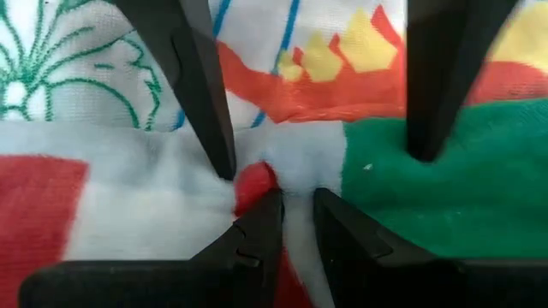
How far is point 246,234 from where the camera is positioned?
6.7cm

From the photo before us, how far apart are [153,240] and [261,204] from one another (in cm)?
4.5

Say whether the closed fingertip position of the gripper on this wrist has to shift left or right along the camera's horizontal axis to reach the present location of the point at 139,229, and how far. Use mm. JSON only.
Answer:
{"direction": "left", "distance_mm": 61}

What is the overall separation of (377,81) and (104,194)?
0.393ft

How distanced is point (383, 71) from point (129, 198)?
11.7 centimetres

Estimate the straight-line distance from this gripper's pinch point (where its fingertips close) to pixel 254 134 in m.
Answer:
0.033

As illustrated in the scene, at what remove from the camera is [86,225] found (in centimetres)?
10.0

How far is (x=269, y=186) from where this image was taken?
105 mm

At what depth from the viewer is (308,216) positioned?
4.15 inches

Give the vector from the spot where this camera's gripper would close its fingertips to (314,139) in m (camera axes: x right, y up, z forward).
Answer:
(0.005, 0.025, 0.000)

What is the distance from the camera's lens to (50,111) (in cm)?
11.0

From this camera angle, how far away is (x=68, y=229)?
10.0 cm

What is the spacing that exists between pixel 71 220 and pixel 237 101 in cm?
7.7

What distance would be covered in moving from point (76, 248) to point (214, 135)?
65 mm

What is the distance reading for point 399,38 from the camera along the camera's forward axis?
12.5 cm

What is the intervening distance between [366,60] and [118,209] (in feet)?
0.389

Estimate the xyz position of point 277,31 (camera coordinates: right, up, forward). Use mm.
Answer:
(1, 55, 122)

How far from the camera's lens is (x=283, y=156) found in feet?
0.350

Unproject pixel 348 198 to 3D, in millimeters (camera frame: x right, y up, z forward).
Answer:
(28, -17, 107)

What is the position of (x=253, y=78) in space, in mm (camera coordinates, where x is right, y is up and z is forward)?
(-10, 33, 120)

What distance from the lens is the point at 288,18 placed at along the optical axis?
0.123 m
